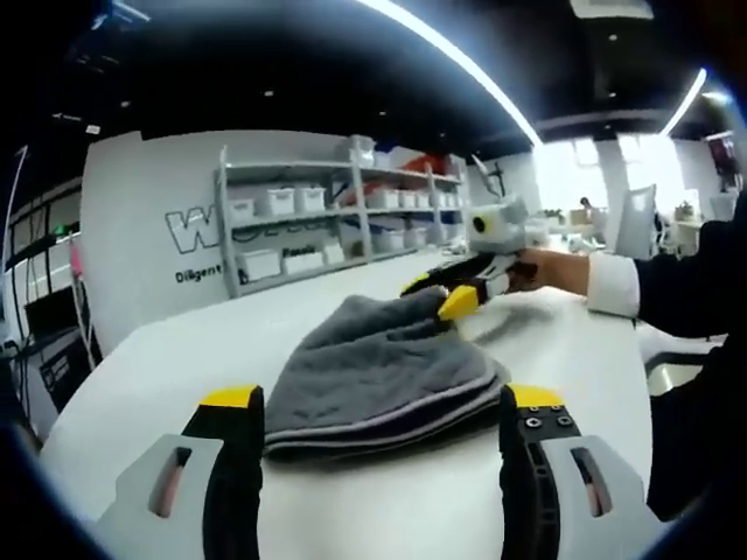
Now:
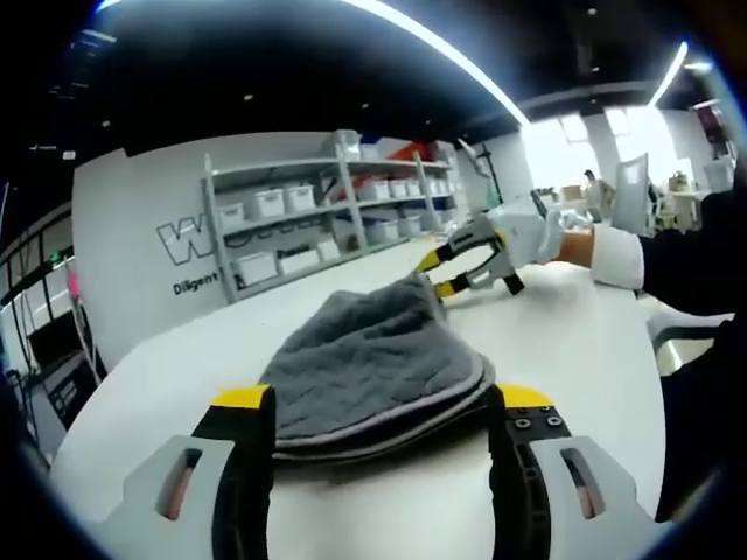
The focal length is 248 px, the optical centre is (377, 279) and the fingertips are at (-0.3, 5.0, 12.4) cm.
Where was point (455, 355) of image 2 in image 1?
[471, 357]
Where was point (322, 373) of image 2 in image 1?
[349, 369]
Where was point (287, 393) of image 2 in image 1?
[315, 387]
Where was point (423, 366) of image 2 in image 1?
[443, 366]
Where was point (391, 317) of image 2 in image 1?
[414, 323]
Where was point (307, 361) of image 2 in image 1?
[331, 357]
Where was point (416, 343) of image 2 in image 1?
[435, 346]
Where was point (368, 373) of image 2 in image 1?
[393, 371]
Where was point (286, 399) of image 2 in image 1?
[313, 392]
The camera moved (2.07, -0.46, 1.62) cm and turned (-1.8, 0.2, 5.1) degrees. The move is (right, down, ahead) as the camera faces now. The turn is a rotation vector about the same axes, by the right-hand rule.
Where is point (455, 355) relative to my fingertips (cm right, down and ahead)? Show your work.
In image 1: (471, 357)
Lens distortion: too large to triangulate
Estimated depth ≈ 14.9 cm
Right of the camera ≈ 5.0 cm
Down from the camera ≈ 4.9 cm
Offset = (right, down, depth) − fingertips = (5.0, 4.9, 14.9) − (-0.3, 5.0, 12.4) = (5.3, -0.1, 2.5) cm
Between the fingers? no
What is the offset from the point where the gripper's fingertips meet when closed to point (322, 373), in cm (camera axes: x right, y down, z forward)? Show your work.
In image 1: (349, 369)
Lens distortion: too large to triangulate
Estimated depth ≈ 18.2 cm
Right of the camera ≈ -4.3 cm
Down from the camera ≈ 7.5 cm
Offset = (right, down, depth) − fingertips = (-4.3, 7.5, 18.2) − (-0.3, 5.0, 12.4) = (-4.0, 2.5, 5.8) cm
Between the fingers? no
